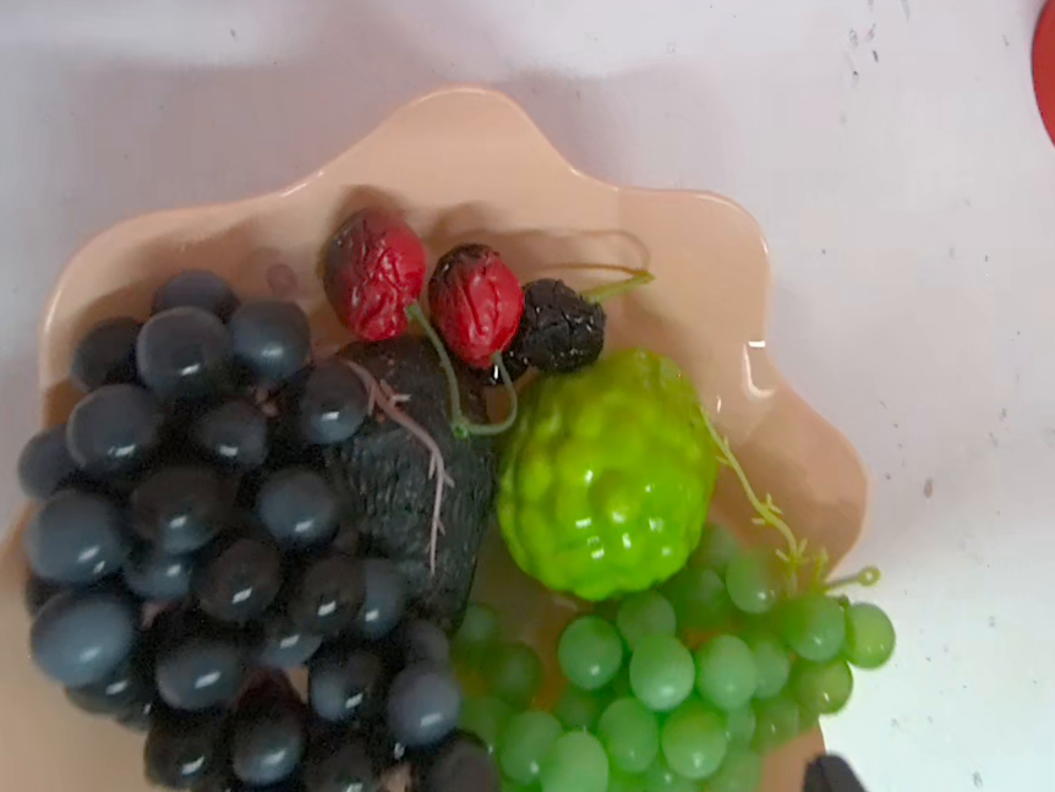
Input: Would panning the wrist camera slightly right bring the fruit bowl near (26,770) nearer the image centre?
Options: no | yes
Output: no
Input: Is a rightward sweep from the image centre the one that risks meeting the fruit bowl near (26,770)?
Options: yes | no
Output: no
